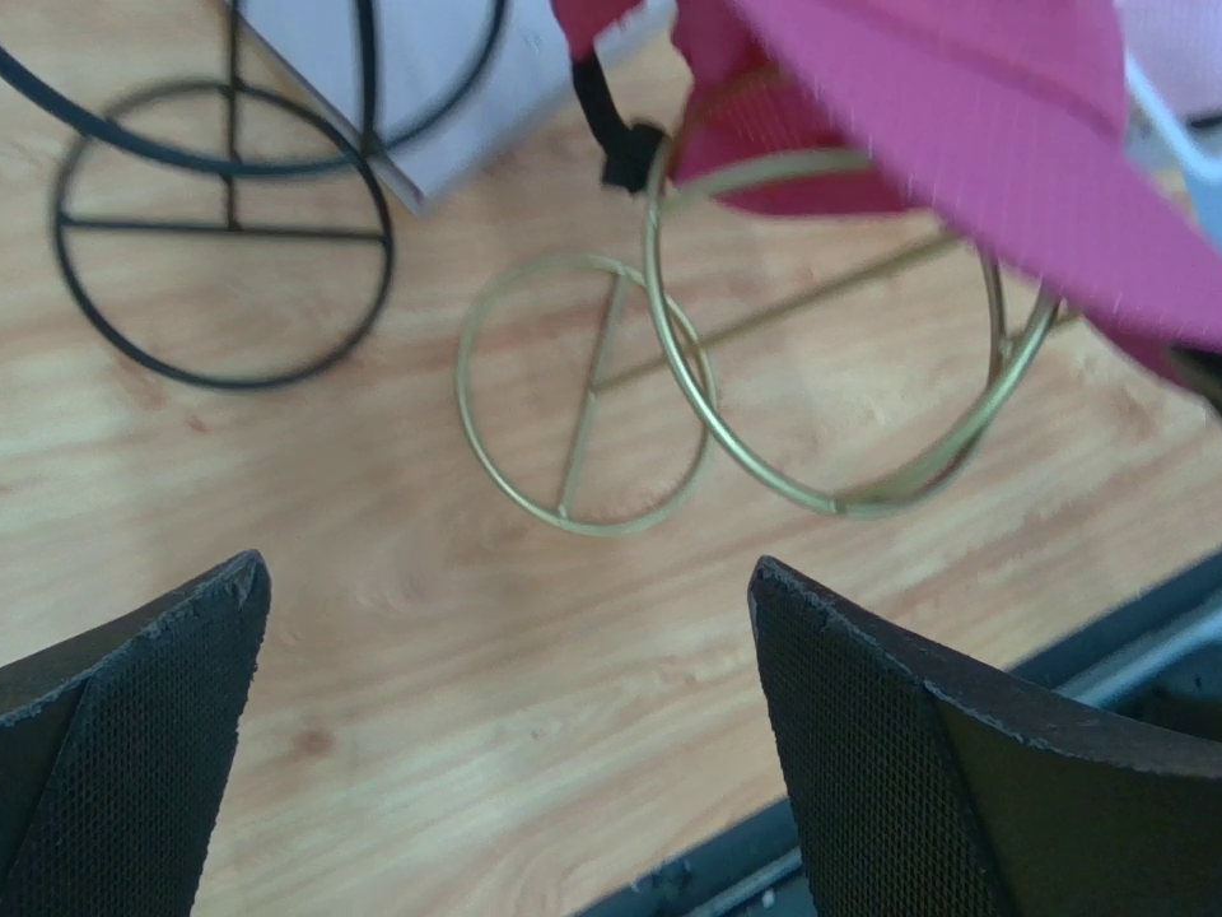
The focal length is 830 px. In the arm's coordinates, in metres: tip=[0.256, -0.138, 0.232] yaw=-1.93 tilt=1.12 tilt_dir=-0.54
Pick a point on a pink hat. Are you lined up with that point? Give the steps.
Pink hat: at (971, 87)
Spot straight below the gripper: (323, 613)
Offset right in the picture ≈ 0.106 m
Offset up in the picture ≈ 0.114 m
Picture right, in the arm's axes = (cos(yaw), sin(yaw)) = (cos(-1.93), sin(-1.93)) = (-0.352, -0.936)
Picture up, in the arm's axes = (-sin(yaw), cos(yaw)) = (0.936, -0.352)
Move = offset right × picture right + offset up × picture up = 0.106 × (-0.352, -0.936) + 0.114 × (0.936, -0.352) = (0.069, -0.139) m
New position = tip + move = (0.256, -0.138) + (0.069, -0.139) = (0.325, -0.277) m
Length of the move = √(0.069² + (-0.139)²) = 0.155 m
Lined up (within 0.02 m)? 0.155 ≥ 0.02, so no
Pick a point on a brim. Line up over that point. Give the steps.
Brim: at (1022, 173)
Spot straight below the gripper: (323, 613)
Offset right in the picture ≈ 0.107 m
Offset up in the picture ≈ 0.087 m
Picture right, in the arm's axes = (cos(yaw), sin(yaw)) = (cos(-1.93), sin(-1.93)) = (-0.352, -0.936)
Picture up, in the arm's axes = (-sin(yaw), cos(yaw)) = (0.936, -0.352)
Move = offset right × picture right + offset up × picture up = 0.107 × (-0.352, -0.936) + 0.087 × (0.936, -0.352) = (0.044, -0.131) m
New position = tip + move = (0.256, -0.138) + (0.044, -0.131) = (0.300, -0.269) m
Length of the move = √(0.044² + (-0.131)²) = 0.138 m
Lined up before the move (within 0.02 m)? 0.138 ≥ 0.02, so no
